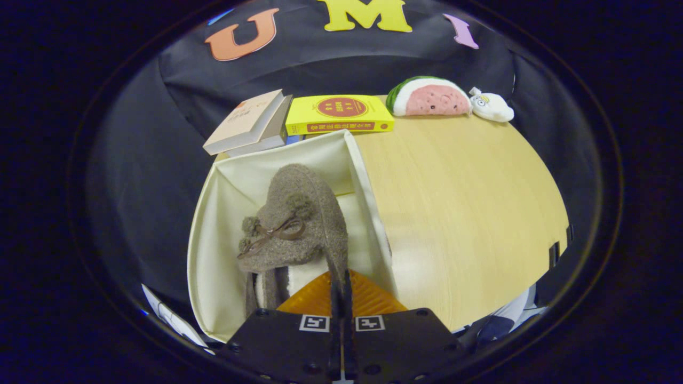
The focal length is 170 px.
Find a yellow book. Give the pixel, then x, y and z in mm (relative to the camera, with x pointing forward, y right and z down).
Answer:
[339, 114], at (379, -17, -226)

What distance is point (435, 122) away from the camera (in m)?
0.432

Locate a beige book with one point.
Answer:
(247,120)

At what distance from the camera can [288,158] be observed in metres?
0.189

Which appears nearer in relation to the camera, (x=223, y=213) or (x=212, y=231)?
(x=212, y=231)

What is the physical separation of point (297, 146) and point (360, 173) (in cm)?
8.3

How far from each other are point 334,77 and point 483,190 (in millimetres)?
689

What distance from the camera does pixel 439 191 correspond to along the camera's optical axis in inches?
11.72

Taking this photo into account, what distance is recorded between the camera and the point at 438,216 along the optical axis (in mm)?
268

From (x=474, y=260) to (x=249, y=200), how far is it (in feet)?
1.299

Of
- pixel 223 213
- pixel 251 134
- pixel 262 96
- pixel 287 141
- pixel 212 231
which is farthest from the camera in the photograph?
pixel 262 96

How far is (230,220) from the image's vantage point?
7.69 inches

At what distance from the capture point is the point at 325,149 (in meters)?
0.185

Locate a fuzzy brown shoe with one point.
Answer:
(299, 219)

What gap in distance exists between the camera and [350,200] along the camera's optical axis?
0.294 metres

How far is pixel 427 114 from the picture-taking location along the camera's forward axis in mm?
451

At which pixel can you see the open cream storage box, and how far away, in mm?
(213, 256), 140 mm

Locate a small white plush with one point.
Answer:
(493, 107)

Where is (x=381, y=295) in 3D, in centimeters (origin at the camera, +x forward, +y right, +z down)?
(9.3, 2.3, 7.6)

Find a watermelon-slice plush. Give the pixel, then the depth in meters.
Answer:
[429,97], 0.364 meters

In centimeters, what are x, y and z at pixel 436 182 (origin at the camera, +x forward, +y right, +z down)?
(31.1, 18.1, -2.9)

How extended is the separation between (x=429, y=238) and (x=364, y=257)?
0.369 ft
